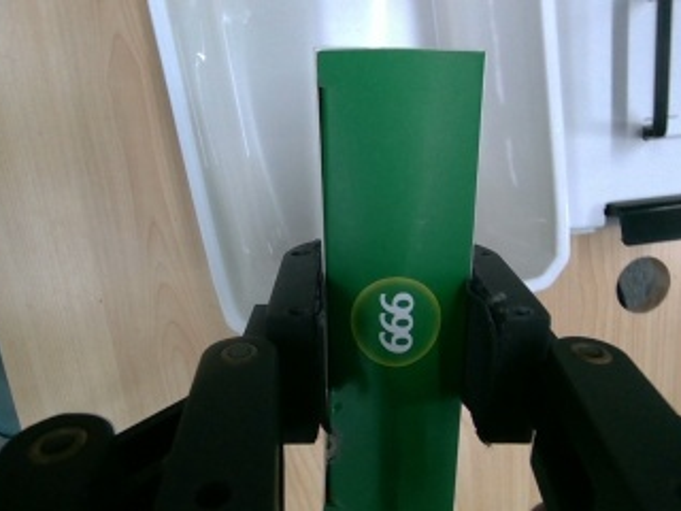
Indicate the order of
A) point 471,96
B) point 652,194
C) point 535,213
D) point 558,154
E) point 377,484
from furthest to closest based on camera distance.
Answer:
point 652,194 > point 535,213 > point 558,154 > point 377,484 > point 471,96

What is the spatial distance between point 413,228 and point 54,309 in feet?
1.12

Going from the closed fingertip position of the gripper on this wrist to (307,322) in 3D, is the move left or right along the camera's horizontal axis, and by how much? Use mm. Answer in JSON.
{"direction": "left", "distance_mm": 17}

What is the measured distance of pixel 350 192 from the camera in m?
0.09

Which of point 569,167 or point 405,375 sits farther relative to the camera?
point 569,167

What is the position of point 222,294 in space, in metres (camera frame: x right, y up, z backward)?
(-0.055, -0.019, -0.219)

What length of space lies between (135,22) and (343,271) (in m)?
0.30

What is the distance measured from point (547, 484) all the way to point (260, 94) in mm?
303

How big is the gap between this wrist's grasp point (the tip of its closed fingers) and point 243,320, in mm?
128

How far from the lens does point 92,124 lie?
319 millimetres

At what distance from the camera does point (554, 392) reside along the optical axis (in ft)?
0.23

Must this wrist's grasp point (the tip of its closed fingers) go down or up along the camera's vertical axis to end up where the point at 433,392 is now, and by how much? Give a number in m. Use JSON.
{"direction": "down", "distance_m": 0.022}

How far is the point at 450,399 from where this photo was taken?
9.5 cm

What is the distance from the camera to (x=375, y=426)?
96mm

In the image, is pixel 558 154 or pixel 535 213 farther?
pixel 535 213

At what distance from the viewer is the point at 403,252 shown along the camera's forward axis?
0.286 feet

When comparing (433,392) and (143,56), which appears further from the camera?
(143,56)

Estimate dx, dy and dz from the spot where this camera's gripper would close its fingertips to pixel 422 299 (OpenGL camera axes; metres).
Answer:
(0.005, -0.002, 0.023)

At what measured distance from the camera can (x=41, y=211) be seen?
328mm

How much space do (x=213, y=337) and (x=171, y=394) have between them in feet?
0.19

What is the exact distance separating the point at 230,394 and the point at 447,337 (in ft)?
0.15

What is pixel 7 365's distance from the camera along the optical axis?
346mm

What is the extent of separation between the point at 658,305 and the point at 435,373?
389 mm

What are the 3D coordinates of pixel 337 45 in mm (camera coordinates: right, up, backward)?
(-2, 146, -321)

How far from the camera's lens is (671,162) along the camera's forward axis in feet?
1.10

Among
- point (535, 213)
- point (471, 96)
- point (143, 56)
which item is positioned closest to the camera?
point (471, 96)

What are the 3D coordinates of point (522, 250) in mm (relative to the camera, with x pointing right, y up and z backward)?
(103, 3, -260)
